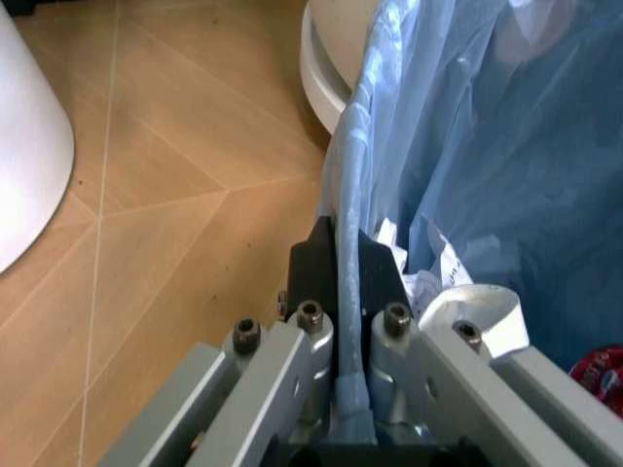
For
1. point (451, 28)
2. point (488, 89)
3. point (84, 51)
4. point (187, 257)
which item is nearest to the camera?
point (451, 28)

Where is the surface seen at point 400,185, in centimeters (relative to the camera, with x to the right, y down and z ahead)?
(6.4, -2.5, 21.8)

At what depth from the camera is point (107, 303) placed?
0.433 metres

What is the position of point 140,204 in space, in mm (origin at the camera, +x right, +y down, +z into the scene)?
(-266, -35, 495)

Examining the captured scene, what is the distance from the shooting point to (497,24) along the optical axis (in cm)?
17.1

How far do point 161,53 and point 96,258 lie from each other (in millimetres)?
342

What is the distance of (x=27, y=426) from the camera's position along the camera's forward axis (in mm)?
371

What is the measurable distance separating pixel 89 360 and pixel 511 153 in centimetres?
49.0

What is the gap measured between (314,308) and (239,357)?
2.4cm

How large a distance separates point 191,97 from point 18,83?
0.246 m

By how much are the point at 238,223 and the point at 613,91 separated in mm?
430

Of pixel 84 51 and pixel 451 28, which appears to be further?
pixel 84 51

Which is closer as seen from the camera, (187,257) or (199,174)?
(187,257)

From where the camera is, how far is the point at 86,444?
14.50 inches

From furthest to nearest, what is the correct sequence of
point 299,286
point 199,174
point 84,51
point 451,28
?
1. point 84,51
2. point 199,174
3. point 451,28
4. point 299,286

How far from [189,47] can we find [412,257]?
0.591 meters

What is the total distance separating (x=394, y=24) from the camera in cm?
12.5

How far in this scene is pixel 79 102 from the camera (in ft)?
1.860

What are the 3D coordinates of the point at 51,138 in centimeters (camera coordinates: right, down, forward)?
(-37.9, -10.5, 45.7)

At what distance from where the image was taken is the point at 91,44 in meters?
0.626

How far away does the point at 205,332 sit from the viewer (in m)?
0.428

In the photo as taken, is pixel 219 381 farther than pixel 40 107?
No

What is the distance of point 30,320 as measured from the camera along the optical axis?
416 millimetres
